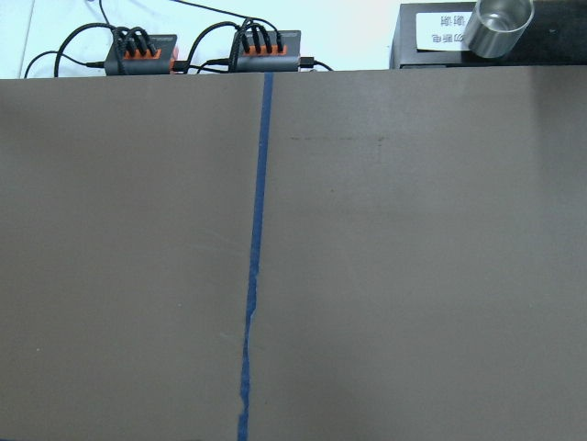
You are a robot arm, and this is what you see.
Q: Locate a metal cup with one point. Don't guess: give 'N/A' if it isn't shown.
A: (497, 26)
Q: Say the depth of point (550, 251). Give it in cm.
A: 40.4 centimeters.
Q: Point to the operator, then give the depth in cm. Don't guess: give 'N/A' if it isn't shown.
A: N/A
